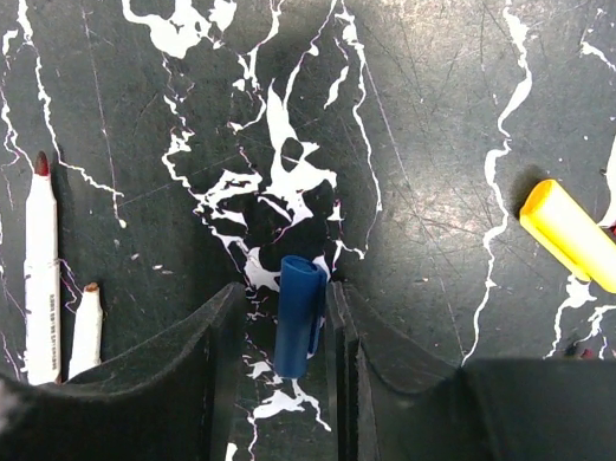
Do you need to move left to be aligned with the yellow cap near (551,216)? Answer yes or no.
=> No.
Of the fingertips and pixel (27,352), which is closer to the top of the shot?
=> The fingertips.
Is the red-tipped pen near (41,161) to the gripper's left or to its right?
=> Left.
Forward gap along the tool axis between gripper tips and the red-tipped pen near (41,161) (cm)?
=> ~2.3 centimetres.
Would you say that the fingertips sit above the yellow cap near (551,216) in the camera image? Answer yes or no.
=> No.
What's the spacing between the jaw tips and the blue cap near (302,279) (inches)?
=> ~0.4 inches.
